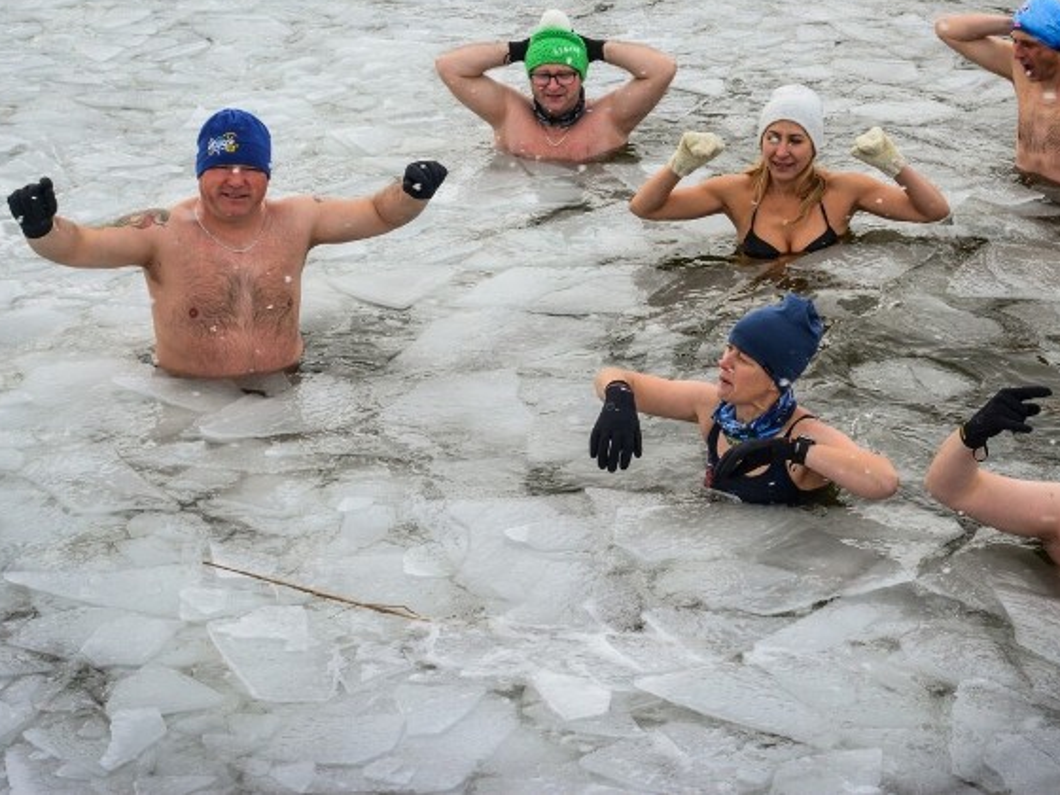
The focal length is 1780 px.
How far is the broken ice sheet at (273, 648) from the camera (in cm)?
469.1
